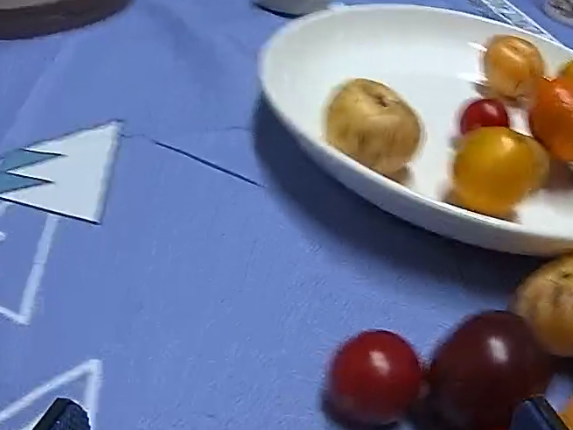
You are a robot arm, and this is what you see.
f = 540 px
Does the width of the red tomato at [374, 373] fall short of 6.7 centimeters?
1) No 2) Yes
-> 2
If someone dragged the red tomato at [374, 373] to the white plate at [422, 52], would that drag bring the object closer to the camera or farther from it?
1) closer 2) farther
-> 2
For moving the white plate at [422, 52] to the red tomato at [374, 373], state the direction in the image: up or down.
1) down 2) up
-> 1
